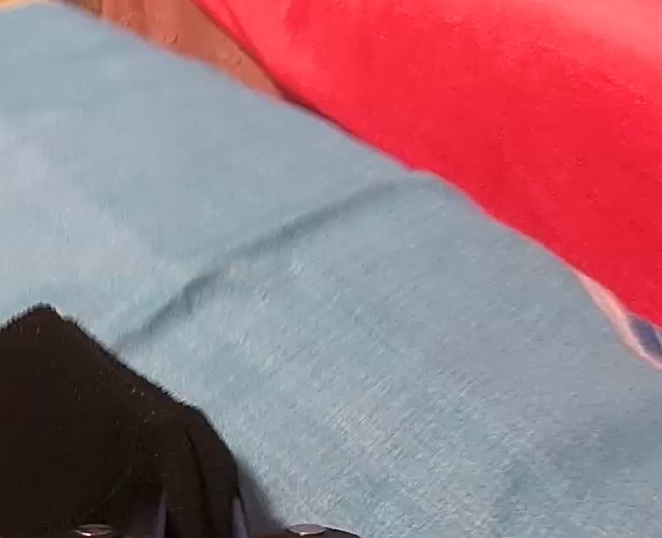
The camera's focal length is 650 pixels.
<question>what depth is pixel (367,532) at</question>
<answer>165 millimeters</answer>
<question>Which is closer to the camera if you compare the pants at pixel (42,440) and pixel (572,359)?</question>
<answer>the pants at pixel (42,440)</answer>
<question>Pixel (356,44): more than 2000 millimeters from the lens or not? Yes or no?</question>
<answer>no</answer>
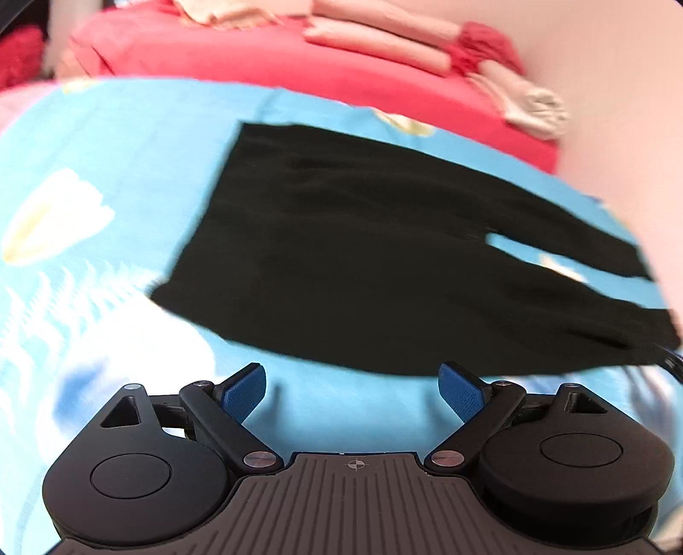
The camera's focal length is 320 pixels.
<question>what depth is the rolled pale cloth at pixel (532,106) at</question>
<answer>775 millimeters</answer>
<question>Which is closer to the camera if you compare pixel (402,27) and the blue flowered bed sheet at pixel (106,178)?</question>
<answer>the blue flowered bed sheet at pixel (106,178)</answer>
<question>The red bed at pixel (255,56): more than 300 millimeters from the lens or not? Yes or no?</question>
<answer>yes</answer>
